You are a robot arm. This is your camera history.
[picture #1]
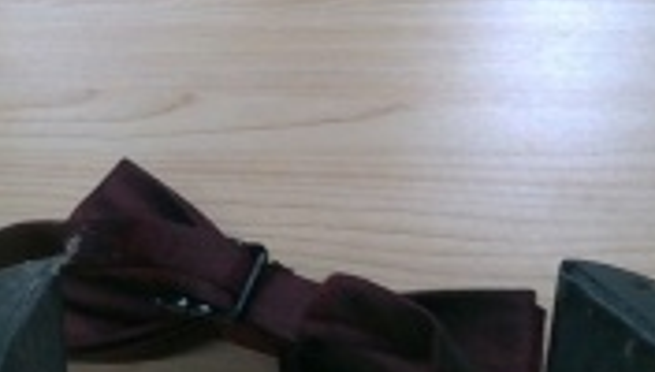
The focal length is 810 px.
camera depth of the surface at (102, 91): 10.3 in
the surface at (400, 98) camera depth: 9.8 in
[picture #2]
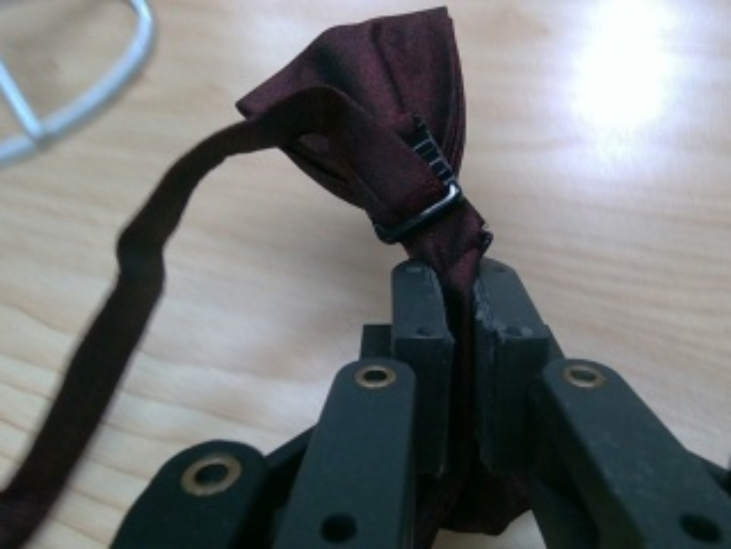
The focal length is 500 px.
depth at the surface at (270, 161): 7.3 in
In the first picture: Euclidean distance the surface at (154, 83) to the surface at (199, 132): 1.2 in
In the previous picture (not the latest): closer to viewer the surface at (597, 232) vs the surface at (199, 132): the surface at (597, 232)
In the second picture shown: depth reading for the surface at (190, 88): 8.5 in
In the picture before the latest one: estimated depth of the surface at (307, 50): 10.6 in
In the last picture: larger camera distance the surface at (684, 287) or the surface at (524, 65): the surface at (524, 65)
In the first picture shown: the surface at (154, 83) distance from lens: 10.3 in
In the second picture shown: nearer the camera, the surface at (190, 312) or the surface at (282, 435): the surface at (282, 435)
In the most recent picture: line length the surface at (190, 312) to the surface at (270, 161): 2.5 in
